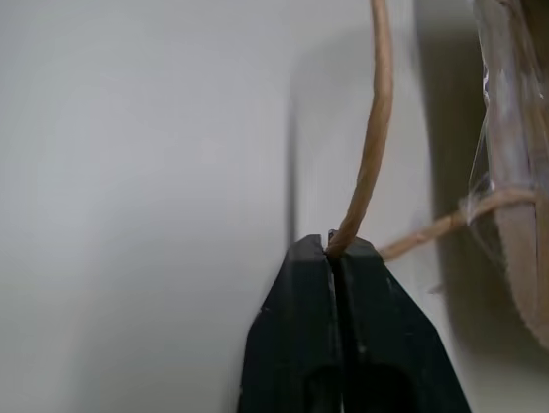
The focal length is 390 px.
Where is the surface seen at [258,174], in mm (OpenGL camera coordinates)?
(-4, 9, -107)

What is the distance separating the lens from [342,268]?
73 millimetres

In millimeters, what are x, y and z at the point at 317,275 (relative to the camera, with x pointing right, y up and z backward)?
(8, -13, -72)

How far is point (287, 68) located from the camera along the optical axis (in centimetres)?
11.9

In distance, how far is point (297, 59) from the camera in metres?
0.12

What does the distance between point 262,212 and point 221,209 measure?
0.42 inches

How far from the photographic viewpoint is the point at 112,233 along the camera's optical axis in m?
0.09

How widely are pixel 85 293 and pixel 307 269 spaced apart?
51 mm

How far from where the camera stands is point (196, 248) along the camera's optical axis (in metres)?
0.10

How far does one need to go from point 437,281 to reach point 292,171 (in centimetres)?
4.8

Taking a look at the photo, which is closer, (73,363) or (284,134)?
(73,363)

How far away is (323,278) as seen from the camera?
0.234 ft

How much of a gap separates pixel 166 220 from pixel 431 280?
0.07 m

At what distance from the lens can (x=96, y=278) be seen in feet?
0.29

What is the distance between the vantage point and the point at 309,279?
7.1 centimetres

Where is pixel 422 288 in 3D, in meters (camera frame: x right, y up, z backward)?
(0.038, -0.021, -0.099)

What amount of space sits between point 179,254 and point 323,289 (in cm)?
4.0

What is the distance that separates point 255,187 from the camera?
0.11 meters
